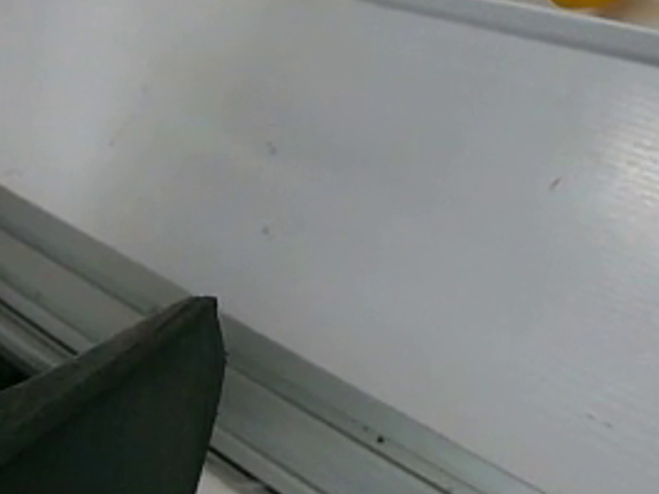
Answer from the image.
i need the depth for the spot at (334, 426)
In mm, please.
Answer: 437 millimeters
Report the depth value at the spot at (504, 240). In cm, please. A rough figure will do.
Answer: 38 centimeters
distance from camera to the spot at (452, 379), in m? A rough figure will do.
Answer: 0.39 meters
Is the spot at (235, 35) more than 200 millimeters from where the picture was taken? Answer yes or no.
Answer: Yes
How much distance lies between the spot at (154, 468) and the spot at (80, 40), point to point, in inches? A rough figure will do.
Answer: 21 inches
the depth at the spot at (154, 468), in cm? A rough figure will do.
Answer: 13 centimeters
